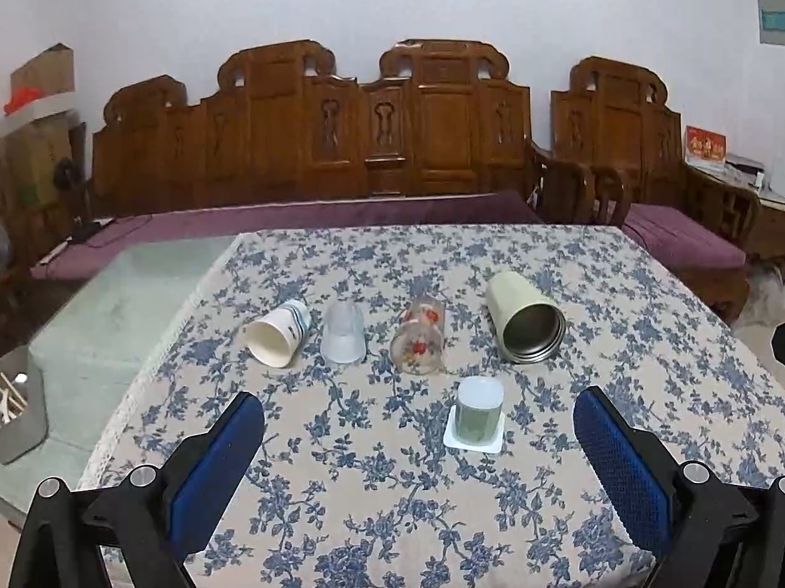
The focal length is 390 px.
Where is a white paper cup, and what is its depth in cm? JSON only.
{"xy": [275, 334], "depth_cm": 46.7}
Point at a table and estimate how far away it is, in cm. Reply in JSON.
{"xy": [357, 516], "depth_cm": 30.9}
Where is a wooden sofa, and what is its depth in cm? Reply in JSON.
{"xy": [357, 139], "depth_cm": 146.2}
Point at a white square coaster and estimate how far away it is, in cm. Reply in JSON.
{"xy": [474, 439], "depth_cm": 38.1}
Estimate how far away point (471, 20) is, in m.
1.32
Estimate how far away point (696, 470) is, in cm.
6.3
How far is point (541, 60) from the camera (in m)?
1.40
